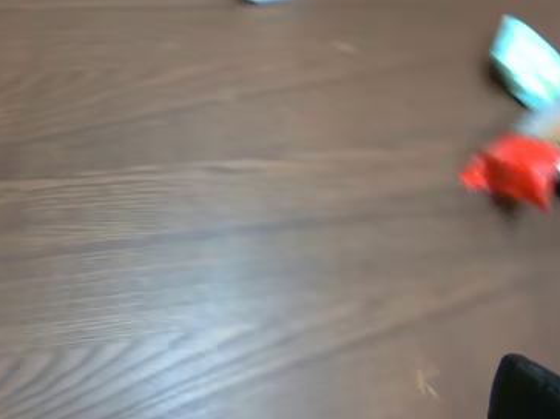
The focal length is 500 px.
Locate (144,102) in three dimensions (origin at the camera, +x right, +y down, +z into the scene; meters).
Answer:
(-0.141, -0.111, 0.506)

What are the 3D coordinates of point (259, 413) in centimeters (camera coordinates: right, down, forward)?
(-1.8, 17.1, 42.0)

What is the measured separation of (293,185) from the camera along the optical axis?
0.52m

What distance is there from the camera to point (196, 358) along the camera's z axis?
422 mm

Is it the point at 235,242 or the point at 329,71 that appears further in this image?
the point at 329,71

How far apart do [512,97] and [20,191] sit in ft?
1.89

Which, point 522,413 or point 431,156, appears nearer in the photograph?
point 522,413

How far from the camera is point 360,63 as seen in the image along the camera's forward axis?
606 millimetres

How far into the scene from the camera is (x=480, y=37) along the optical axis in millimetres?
680

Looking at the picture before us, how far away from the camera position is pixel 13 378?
1.233 ft

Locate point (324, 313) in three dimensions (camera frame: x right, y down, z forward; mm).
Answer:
(40, 96, 470)

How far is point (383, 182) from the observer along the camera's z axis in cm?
54.7

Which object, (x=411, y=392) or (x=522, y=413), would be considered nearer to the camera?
(x=522, y=413)

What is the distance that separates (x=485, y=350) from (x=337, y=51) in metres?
0.36

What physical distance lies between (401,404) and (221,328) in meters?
0.17

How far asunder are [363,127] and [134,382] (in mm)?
357

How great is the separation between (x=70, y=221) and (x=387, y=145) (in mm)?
344

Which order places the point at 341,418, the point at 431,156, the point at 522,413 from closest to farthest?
1. the point at 522,413
2. the point at 341,418
3. the point at 431,156

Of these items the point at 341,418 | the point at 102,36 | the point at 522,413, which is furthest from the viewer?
the point at 102,36

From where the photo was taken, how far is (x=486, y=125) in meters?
0.62

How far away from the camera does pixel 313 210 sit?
0.51 meters

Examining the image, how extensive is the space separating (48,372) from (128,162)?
0.20 meters

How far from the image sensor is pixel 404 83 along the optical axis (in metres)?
0.61
